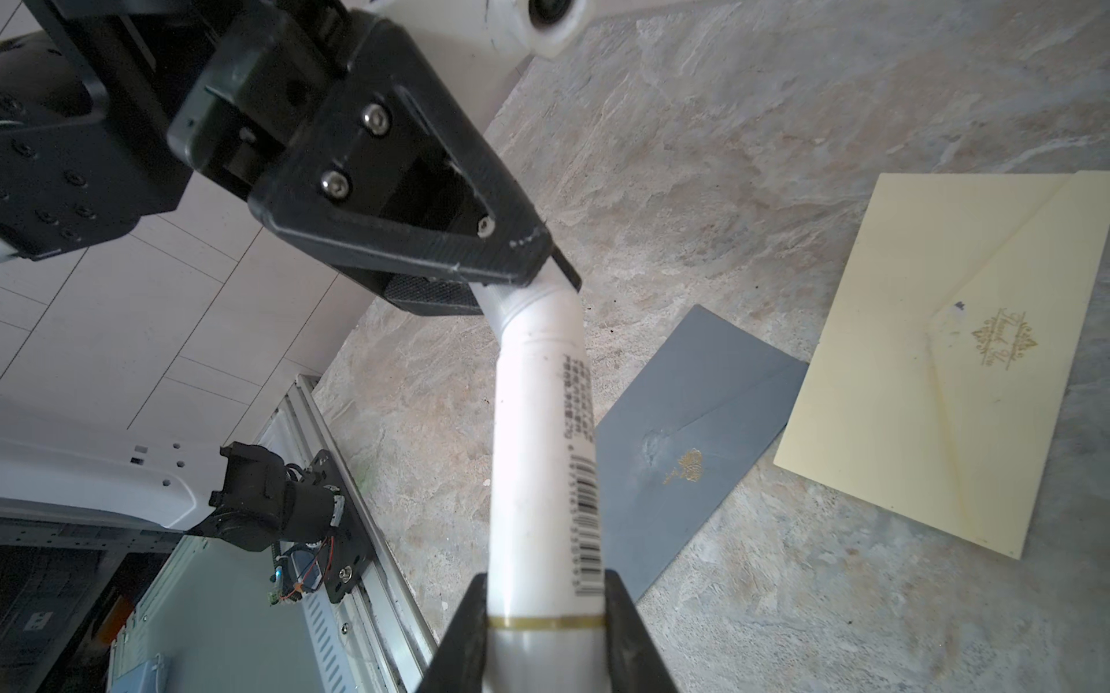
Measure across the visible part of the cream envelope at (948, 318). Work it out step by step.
Actual size ~ 22.0 cm
Opposite edges: (896, 512), (987, 175)
Size in pixels = sqrt((987 - 896)**2 + (512 - 175)**2) = 349 px
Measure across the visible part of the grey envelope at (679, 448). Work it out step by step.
Actual size ~ 10.9 cm
Opposite edges: (618, 399), (731, 490)
Size in pixels = sqrt((731 - 618)**2 + (490 - 399)**2) = 145 px
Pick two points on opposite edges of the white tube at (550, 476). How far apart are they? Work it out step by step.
Actual size ~ 2.3 cm
Opposite edges: (491, 479), (596, 475)
Size in pixels = sqrt((596 - 491)**2 + (479 - 475)**2) = 105 px
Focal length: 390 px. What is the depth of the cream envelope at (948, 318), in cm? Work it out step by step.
Distance = focal length * actual size / size in pixels = 390 * 22.0 / 349 = 24.6 cm
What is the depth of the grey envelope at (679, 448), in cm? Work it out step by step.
Distance = focal length * actual size / size in pixels = 390 * 10.9 / 145 = 29.3 cm
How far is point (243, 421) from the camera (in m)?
0.686
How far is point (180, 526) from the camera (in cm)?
35.0
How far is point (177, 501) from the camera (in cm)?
33.4
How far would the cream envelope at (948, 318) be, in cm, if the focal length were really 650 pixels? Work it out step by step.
Distance = focal length * actual size / size in pixels = 650 * 22.0 / 349 = 41.0 cm
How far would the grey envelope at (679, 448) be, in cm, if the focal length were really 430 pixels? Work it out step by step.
Distance = focal length * actual size / size in pixels = 430 * 10.9 / 145 = 32.3 cm
